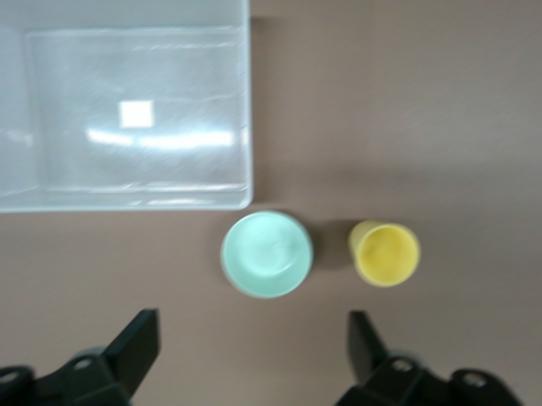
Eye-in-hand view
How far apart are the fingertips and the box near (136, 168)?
I estimate 14.4 in.
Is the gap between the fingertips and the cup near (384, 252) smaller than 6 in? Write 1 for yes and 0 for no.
0
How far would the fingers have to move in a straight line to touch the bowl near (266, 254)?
The bowl near (266, 254) is 12.4 in away.
